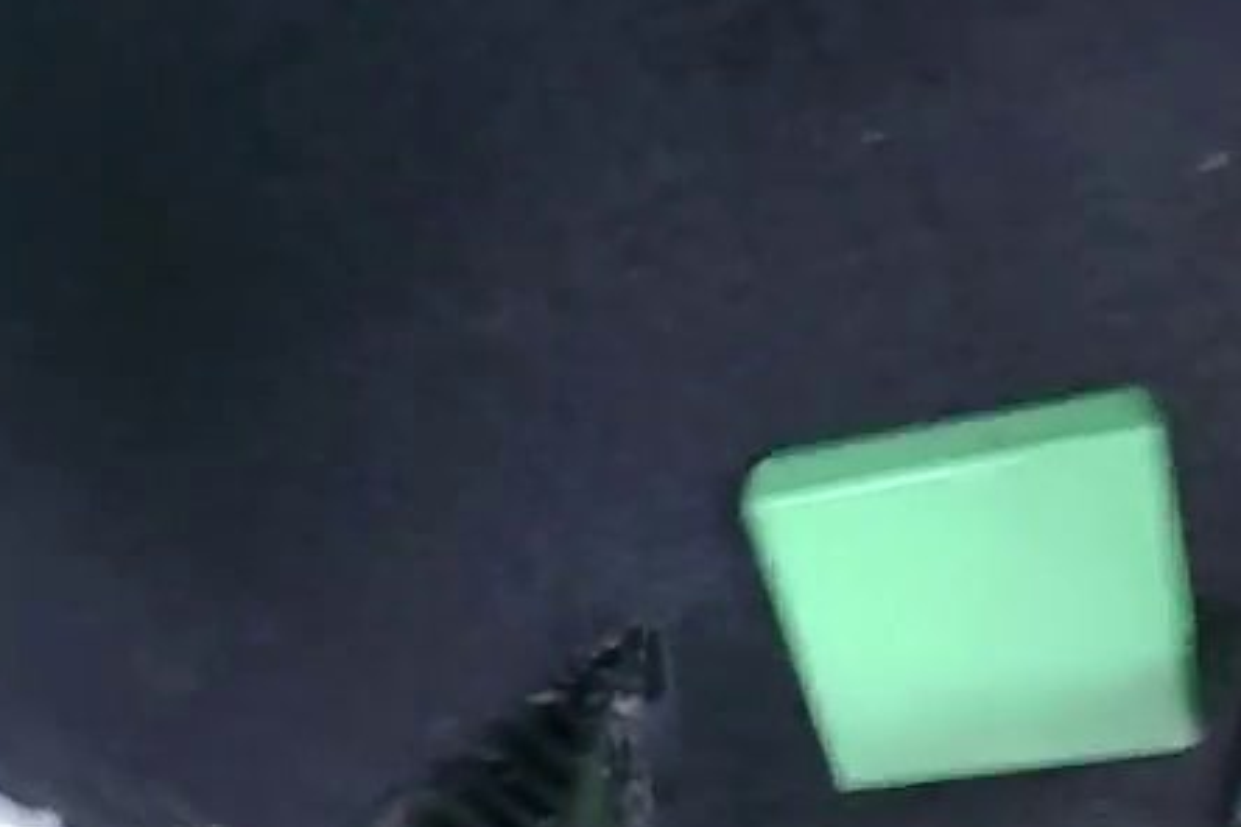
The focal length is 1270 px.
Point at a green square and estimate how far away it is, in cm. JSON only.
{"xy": [974, 579], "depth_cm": 11.5}
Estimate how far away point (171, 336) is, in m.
0.124
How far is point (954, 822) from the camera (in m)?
0.146
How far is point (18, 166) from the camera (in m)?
0.116
